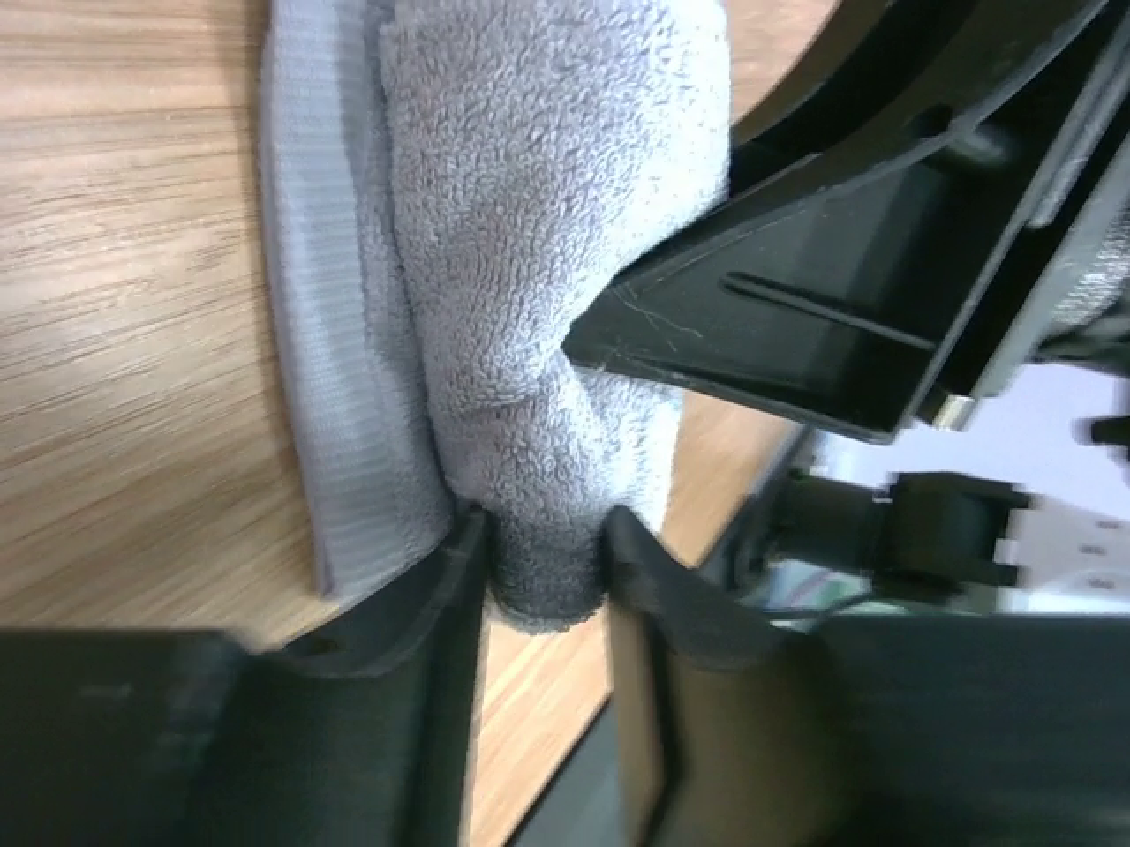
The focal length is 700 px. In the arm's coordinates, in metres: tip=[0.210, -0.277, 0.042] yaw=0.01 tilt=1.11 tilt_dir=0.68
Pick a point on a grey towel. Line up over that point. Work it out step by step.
Grey towel: at (555, 131)
Where the gripper would land: (426, 480)
Offset right in the image: about -0.009 m (as if seen from straight overhead; perspective puts the point's pixel right of the landing spot)
Offset up in the image: about 0.074 m
Image right, in the arm's axes = (cos(yaw), sin(yaw)) = (cos(0.01), sin(0.01)) = (1.000, 0.010)
Image up, in the arm's axes = (-sin(yaw), cos(yaw)) = (-0.010, 1.000)
Move = offset right * image right + offset up * image up = -0.009 * (1.000, 0.010) + 0.074 * (-0.010, 1.000) = (-0.010, 0.074) m
Goal = tip + move = (0.210, -0.277) + (-0.010, 0.074) = (0.200, -0.203) m
Distance to move = sqrt((-0.010)^2 + 0.074^2) = 0.075 m
Lined up to begin with (within 0.02 m)? 0.075 >= 0.02, so no
